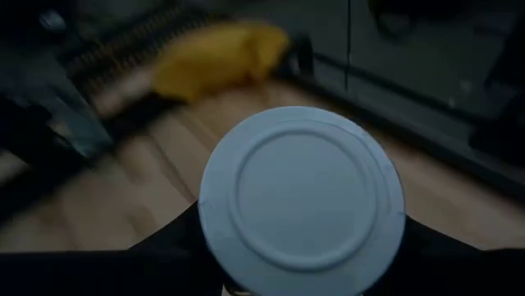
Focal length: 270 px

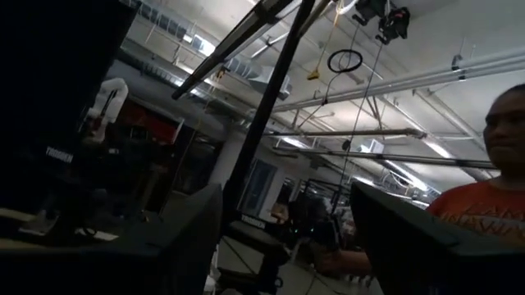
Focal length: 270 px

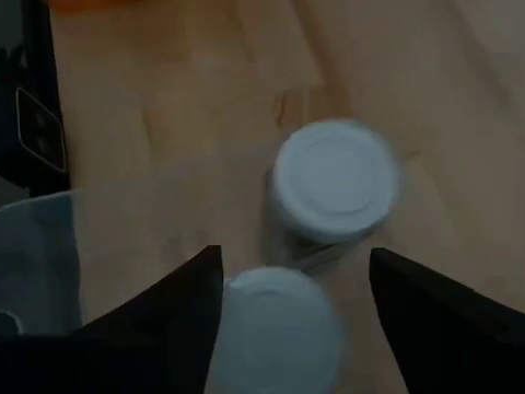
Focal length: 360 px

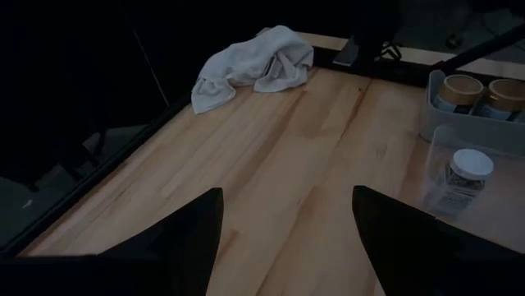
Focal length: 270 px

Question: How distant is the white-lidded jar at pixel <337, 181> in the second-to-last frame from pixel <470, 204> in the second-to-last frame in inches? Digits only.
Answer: 6.5

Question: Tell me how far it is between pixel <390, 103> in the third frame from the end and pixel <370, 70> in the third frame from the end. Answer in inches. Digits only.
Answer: 35.3

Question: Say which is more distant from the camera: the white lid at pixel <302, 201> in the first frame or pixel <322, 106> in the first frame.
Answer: pixel <322, 106> in the first frame

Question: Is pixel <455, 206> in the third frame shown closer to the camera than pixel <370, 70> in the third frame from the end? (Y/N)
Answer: Y

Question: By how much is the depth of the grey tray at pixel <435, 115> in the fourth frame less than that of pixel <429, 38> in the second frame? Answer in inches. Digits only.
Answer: 85.9

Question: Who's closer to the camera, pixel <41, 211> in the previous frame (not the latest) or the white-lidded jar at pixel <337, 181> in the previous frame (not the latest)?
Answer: white-lidded jar at pixel <337, 181> in the previous frame (not the latest)

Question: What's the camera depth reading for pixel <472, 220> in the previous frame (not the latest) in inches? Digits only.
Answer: 9.3

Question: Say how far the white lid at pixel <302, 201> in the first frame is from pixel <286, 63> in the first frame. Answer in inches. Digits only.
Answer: 17.6

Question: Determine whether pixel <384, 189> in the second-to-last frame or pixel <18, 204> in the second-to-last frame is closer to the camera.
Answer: pixel <384, 189> in the second-to-last frame

